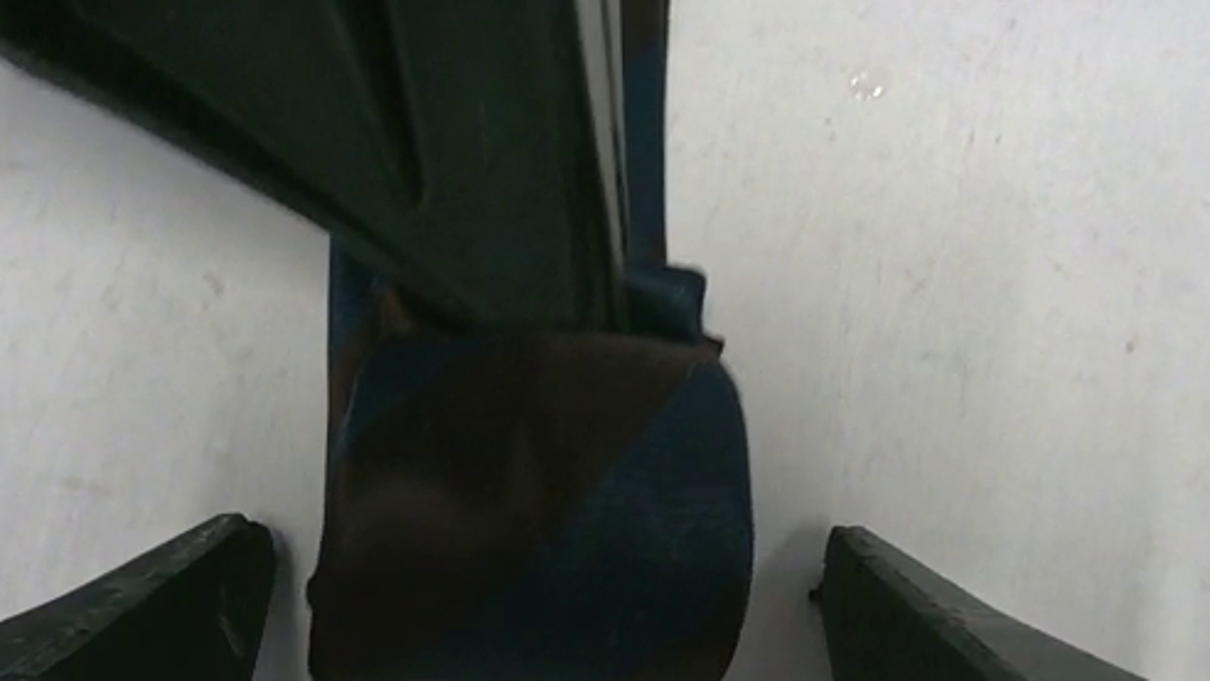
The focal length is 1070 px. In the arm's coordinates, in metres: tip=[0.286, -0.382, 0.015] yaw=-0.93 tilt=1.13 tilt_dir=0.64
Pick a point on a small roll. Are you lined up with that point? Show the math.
Small roll: at (537, 534)
Where the gripper would land if lowered straight down: (540, 547)
Offset right in the picture ≈ 0.000 m
Offset up in the picture ≈ -0.003 m
Picture right, in the arm's axes = (cos(yaw), sin(yaw)) = (cos(-0.93), sin(-0.93)) = (0.598, -0.802)
Picture up, in the arm's axes = (-sin(yaw), cos(yaw)) = (0.802, 0.598)
Move = offset right × picture right + offset up × picture up = 0.000 × (0.598, -0.802) + (-0.003) × (0.802, 0.598) = (-0.002, -0.002) m
Goal = tip + move = (0.286, -0.382) + (-0.002, -0.002) = (0.284, -0.384) m
Distance to move = √((-0.002)² + (-0.002)²) = 0.003 m
Lined up (within 0.02 m)? 0.003 < 0.02, so yes
